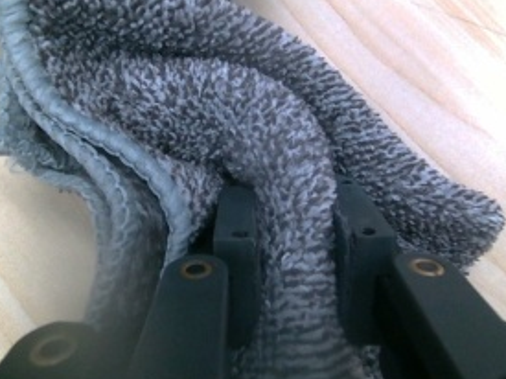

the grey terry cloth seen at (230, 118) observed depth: 80 millimeters
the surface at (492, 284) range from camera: 127 millimeters
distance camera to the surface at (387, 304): 66 millimeters
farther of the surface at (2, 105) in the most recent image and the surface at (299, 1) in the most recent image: the surface at (299, 1) in the most recent image
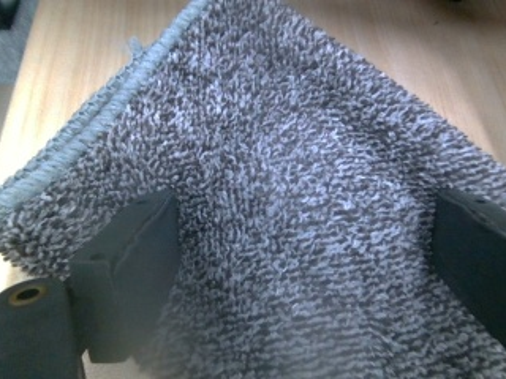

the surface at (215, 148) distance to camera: 100 millimeters
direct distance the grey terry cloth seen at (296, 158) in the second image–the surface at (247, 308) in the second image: 43 millimeters
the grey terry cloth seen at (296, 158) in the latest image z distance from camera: 100 millimeters
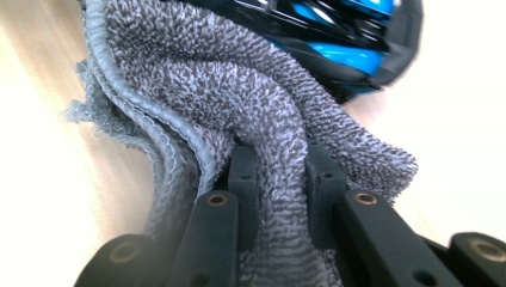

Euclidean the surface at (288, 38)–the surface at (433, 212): 109 millimeters
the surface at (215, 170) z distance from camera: 71 millimeters
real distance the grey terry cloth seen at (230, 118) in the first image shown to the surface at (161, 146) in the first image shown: 15 millimeters
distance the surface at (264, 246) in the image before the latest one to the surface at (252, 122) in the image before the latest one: 39 millimeters
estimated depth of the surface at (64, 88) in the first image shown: 71 millimeters
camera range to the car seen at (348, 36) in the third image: 109 millimeters
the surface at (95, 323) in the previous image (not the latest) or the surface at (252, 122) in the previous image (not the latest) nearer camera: the surface at (95, 323) in the previous image (not the latest)
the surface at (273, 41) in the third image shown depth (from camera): 106 millimeters
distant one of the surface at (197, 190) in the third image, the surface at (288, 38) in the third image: the surface at (288, 38) in the third image
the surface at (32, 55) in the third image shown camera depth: 121 millimeters
